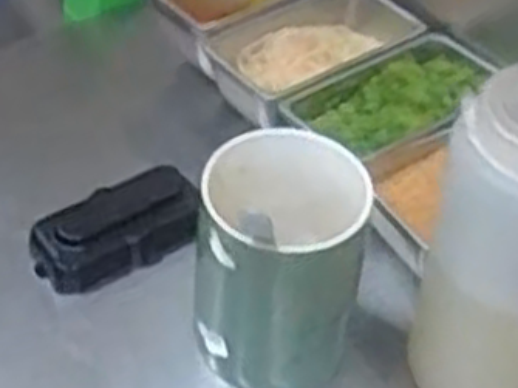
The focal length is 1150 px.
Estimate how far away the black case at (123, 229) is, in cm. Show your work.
Endpoints: (33, 267), (198, 194)
True span ≈ 10.7 cm
Apparent span = √((198 − 33)² + (267 − 194)²) = 180 px
Depth = focal length × true span ÷ apparent span = 1150 × 10.7 ÷ 180 = 68.4 cm
